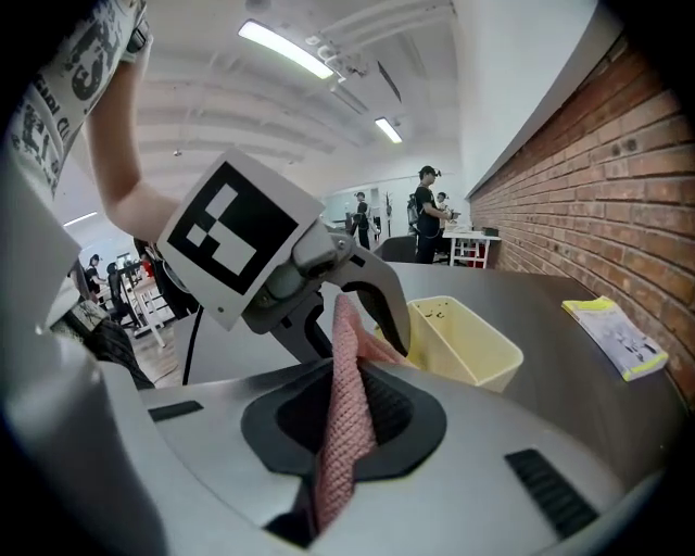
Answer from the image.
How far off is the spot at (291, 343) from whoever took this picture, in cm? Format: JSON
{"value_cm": 12.8}

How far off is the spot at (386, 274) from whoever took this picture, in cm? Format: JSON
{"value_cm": 13.6}

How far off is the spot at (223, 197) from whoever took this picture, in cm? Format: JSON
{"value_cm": 8.0}

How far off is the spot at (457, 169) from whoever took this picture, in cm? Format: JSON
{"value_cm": 347.8}

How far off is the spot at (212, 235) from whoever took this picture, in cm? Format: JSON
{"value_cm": 8.3}

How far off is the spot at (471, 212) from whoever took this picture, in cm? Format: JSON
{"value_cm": 324.2}

